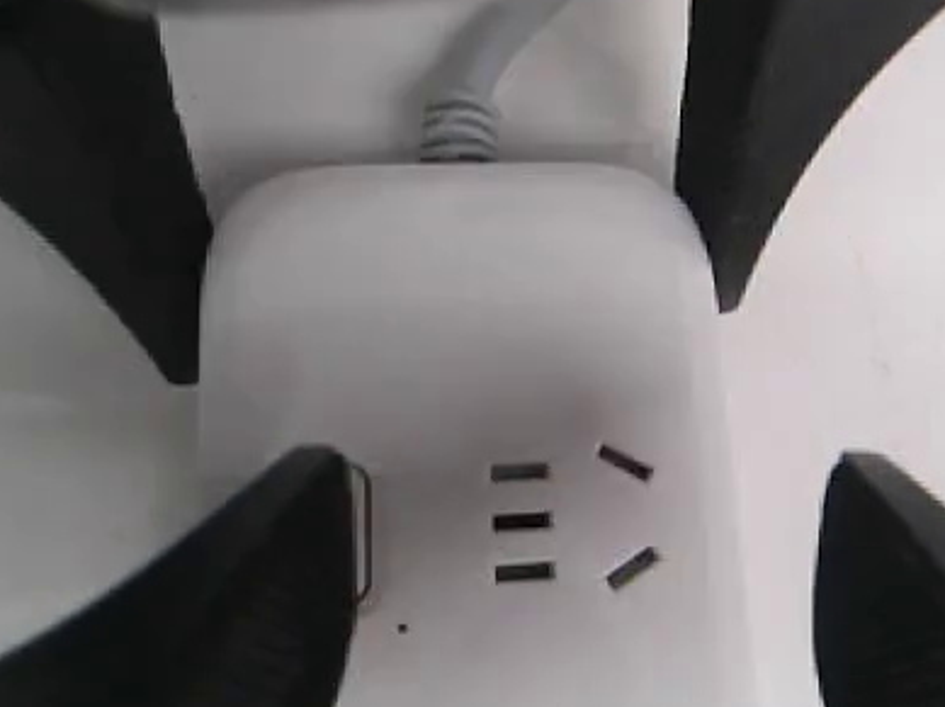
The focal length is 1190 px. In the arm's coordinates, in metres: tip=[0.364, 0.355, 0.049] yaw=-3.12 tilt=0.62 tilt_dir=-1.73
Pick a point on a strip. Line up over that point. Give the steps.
Strip: at (530, 363)
Going straight down, the gripper lands at: (548, 591)
Offset right in the image ≈ -0.002 m
Offset up in the image ≈ 0.029 m
Image right, in the arm's axes = (cos(yaw), sin(yaw)) = (cos(-3.12), sin(-3.12)) = (-1.000, -0.022)
Image up, in the arm's axes = (-sin(yaw), cos(yaw)) = (0.022, -1.000)
Move = offset right × image right + offset up × image up = -0.002 × (-1.000, -0.022) + 0.029 × (0.022, -1.000) = (0.003, -0.029) m
New position = tip + move = (0.364, 0.355) + (0.003, -0.029) = (0.367, 0.326) m
Distance to move = √(0.003² + (-0.029)²) = 0.029 m
Lined up before the move (within 0.02 m)? 0.029 ≥ 0.02, so no
